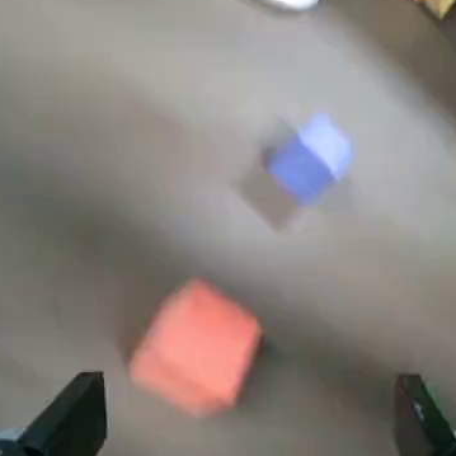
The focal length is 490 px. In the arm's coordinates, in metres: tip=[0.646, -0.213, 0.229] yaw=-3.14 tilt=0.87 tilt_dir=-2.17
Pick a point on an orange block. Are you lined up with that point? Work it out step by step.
Orange block: at (196, 346)
Going straight down, the gripper lands at: (75, 452)
Gap right in the picture ≈ 0.054 m
Gap up in the picture ≈ 0.066 m
Picture right, in the arm's axes = (cos(yaw), sin(yaw)) = (cos(-3.14), sin(-3.14)) = (-1.000, -0.002)
Picture up, in the arm's axes = (-sin(yaw), cos(yaw)) = (0.002, -1.000)
Move = gap right × picture right + gap up × picture up = 0.054 × (-1.000, -0.002) + 0.066 × (0.002, -1.000) = (-0.054, -0.066) m
New position = tip + move = (0.646, -0.213) + (-0.054, -0.066) = (0.592, -0.279) m
Distance to move = √((-0.054)² + (-0.066)²) = 0.085 m
Lined up (within 0.02 m)? 0.085 ≥ 0.02, so no
